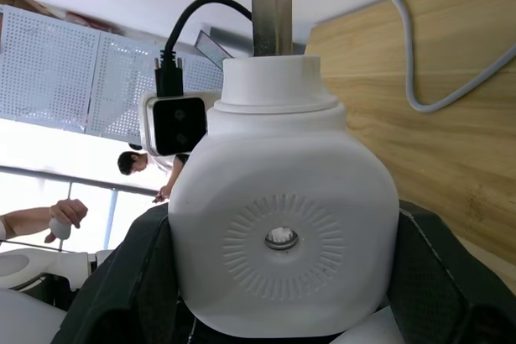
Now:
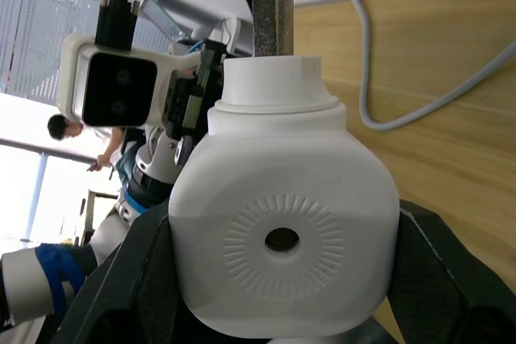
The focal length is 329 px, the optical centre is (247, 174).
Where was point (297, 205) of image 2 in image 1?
moved
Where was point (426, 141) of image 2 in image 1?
[478, 113]
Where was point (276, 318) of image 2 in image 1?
moved
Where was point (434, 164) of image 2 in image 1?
[489, 133]
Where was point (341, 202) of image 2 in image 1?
moved
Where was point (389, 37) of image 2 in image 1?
[430, 24]
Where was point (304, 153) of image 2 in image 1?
moved
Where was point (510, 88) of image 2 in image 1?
out of view
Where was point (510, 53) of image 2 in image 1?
out of view
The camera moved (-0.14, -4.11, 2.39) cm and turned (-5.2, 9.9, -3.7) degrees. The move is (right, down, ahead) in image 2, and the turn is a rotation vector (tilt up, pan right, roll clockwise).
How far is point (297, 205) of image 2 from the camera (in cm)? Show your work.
Match in image 1: it moved, so can't triangulate
Depth by eye ≈ 7.7 cm
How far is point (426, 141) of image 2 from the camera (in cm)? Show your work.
Match in image 1: (478, 113)
Lens distortion: too large to triangulate
Depth by eye ≈ 29.1 cm
